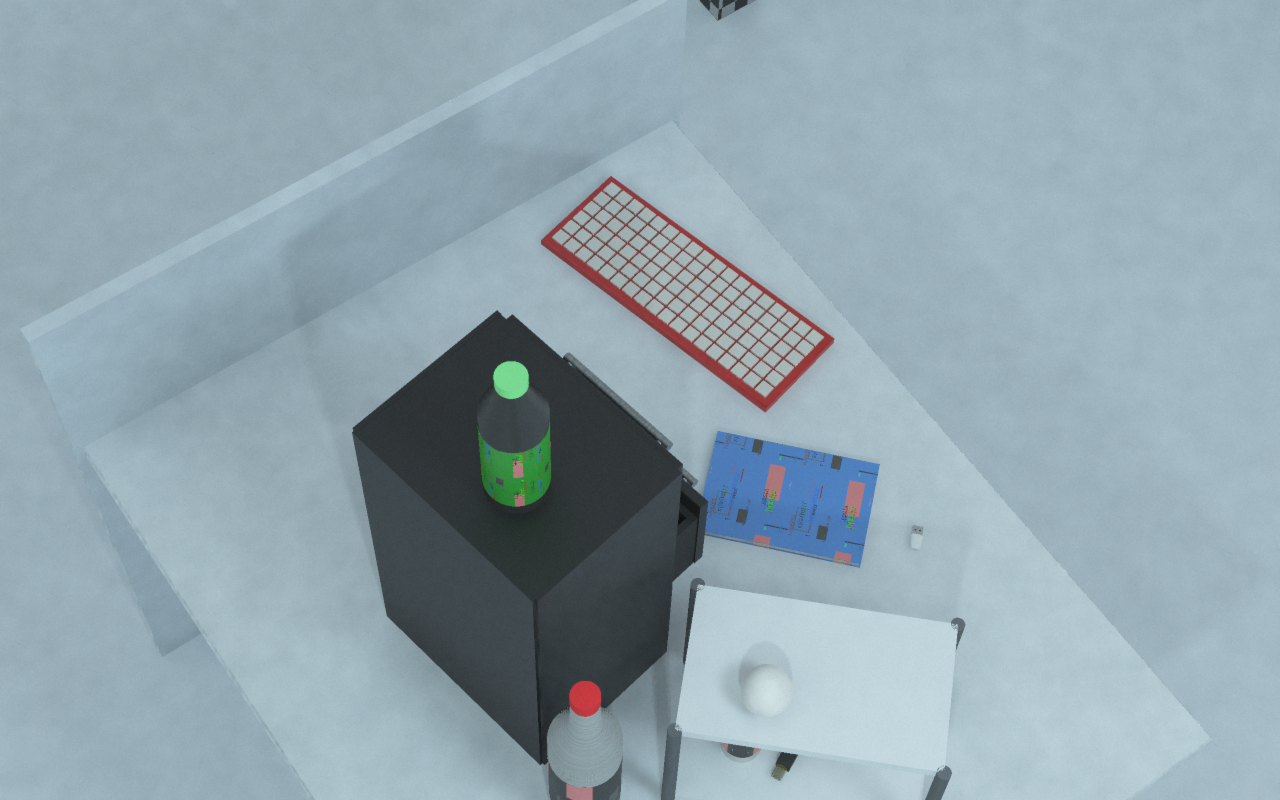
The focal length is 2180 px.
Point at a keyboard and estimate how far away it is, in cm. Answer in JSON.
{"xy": [688, 293], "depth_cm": 263.7}
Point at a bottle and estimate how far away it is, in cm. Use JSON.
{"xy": [585, 749], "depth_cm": 213.2}
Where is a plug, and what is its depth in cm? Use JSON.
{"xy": [916, 538], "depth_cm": 248.8}
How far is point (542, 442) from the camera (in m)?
1.935
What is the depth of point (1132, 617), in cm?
312.0
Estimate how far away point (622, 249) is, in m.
2.667
